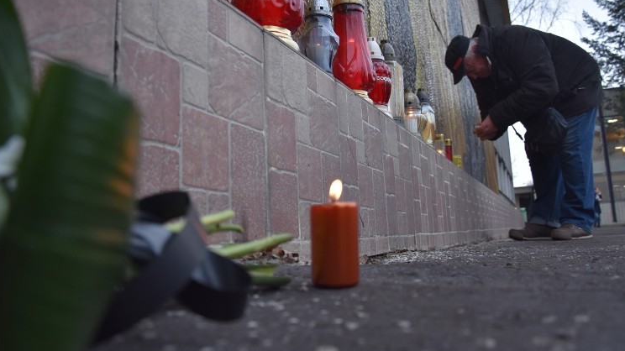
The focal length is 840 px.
[request] How much distance separates the camera from the brown shoe at (532, 233)? Reply in plain English.
[reply] The brown shoe at (532, 233) lies at roughly 3.83 meters from the camera.
[request] For this photo, is the black cap at (457, 56) or point (65, 159) closer to the camera? Reply in plain English.
[reply] Between the black cap at (457, 56) and point (65, 159), the lens is nearest to point (65, 159).
[request] Give me the depth of point (7, 117). Reply in plain English.
[reply] The depth of point (7, 117) is 1.10 meters.
[request] Point (322, 212) vs point (68, 216), which is nearer the lens? Reply in plain English.
[reply] Weighing point (322, 212) against point (68, 216) for camera distance, the nearer is point (68, 216).
[request] Not the pixel distance, the real one: how far is point (7, 117) from point (65, 159)? Reply in plain English.
[reply] Measured point to point, point (7, 117) and point (65, 159) are 0.13 meters apart.
